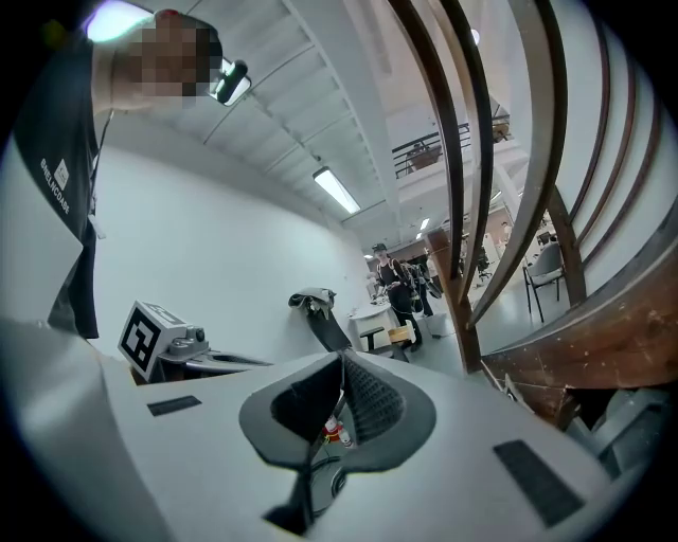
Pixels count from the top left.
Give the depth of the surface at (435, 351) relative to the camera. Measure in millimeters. 1736mm
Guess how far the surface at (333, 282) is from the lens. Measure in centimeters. 220.8cm
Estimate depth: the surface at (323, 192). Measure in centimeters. 238.7cm
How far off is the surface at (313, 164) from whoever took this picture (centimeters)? 174.6cm
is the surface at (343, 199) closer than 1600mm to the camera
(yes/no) no
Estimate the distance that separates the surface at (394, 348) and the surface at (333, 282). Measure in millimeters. 1187mm
